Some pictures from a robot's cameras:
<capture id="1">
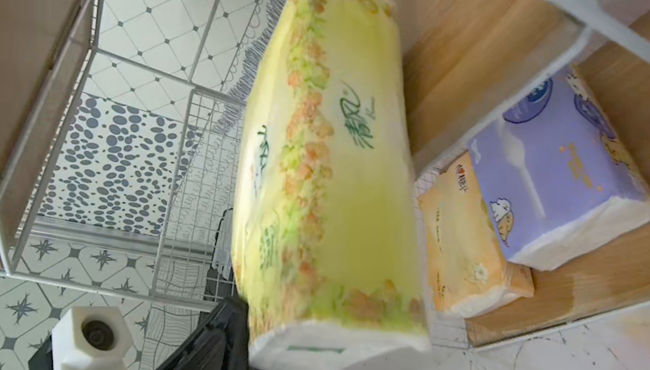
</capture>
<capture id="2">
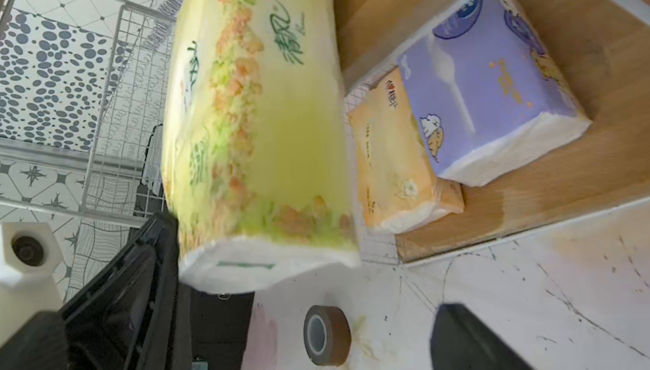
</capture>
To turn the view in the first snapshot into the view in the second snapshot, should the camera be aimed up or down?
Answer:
Down.
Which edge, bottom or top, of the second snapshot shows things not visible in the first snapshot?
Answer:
Bottom.
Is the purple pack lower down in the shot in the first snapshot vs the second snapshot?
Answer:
Yes.
